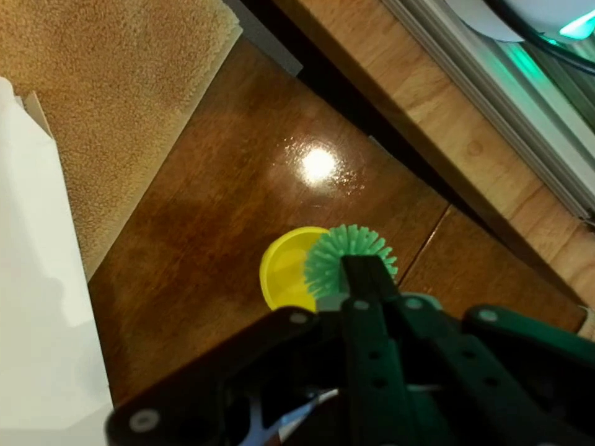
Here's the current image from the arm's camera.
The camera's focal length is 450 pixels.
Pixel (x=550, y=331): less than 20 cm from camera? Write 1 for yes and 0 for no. 1
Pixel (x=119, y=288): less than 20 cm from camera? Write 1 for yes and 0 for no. 0
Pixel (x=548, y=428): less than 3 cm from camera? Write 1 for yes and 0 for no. 0
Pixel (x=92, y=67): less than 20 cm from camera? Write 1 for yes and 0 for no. 0
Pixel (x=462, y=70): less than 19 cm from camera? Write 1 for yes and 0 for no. 0
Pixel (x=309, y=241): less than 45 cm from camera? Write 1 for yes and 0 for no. 1
